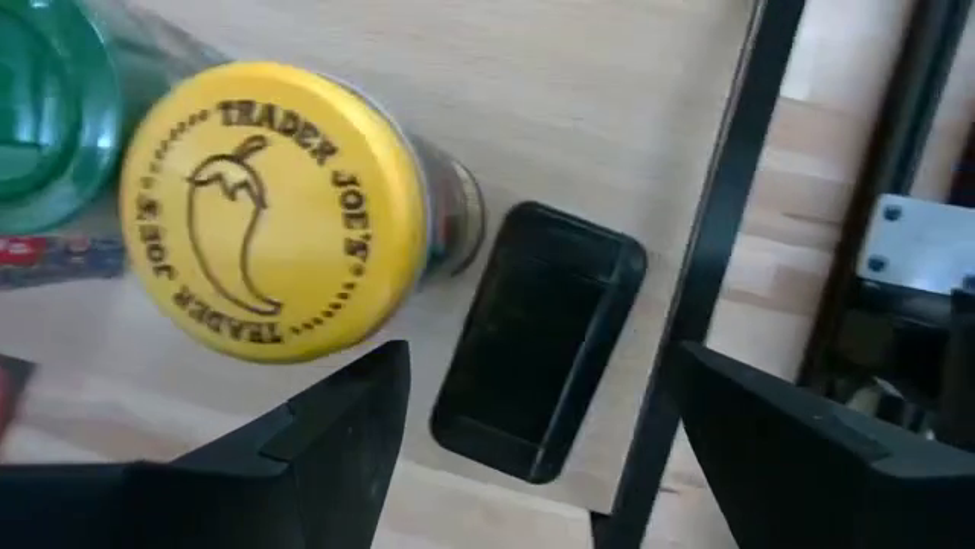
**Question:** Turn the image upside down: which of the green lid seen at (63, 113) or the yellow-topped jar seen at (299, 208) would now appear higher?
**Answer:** the yellow-topped jar

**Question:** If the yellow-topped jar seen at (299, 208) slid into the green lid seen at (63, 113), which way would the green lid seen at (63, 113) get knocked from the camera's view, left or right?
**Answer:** left

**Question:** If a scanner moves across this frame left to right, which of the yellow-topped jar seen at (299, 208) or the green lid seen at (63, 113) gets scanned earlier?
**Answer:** the green lid

